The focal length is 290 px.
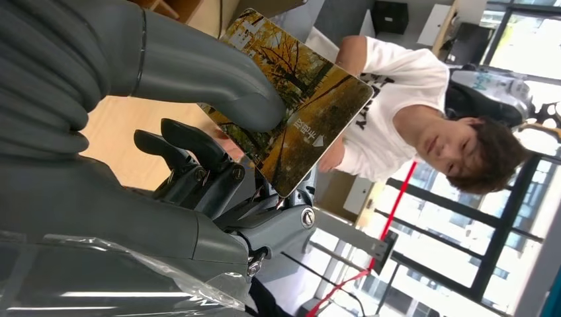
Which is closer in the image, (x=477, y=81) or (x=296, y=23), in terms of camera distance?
(x=296, y=23)

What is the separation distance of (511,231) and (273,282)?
3316mm

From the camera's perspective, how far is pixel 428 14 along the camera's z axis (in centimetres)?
281.2

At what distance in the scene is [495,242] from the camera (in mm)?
3971

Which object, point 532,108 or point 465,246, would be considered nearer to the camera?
point 532,108

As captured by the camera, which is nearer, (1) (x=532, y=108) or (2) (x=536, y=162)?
(1) (x=532, y=108)

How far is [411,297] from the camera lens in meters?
4.474

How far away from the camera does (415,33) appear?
2972mm

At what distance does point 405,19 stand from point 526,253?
11.332ft

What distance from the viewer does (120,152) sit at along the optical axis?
1.460 feet

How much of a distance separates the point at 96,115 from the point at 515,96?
203.2 centimetres

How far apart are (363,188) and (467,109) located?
3.606 feet

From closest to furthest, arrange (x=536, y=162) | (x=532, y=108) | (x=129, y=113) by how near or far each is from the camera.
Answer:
1. (x=129, y=113)
2. (x=532, y=108)
3. (x=536, y=162)

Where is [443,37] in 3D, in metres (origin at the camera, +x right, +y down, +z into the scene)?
(1.536, -1.172, 2.653)

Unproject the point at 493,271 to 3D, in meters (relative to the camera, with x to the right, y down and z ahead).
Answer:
(2.985, 1.538, 3.937)

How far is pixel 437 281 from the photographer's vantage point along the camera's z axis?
4333 millimetres

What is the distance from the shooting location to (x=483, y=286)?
398.9cm

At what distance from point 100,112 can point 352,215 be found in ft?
7.745

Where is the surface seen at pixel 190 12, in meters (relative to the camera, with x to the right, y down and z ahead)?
(-0.097, -0.164, 0.310)

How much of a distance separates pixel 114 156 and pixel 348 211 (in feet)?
7.557

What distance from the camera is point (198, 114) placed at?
0.549 meters

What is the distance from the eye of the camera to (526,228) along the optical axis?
3772mm

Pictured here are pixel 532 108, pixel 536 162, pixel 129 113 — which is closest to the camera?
pixel 129 113
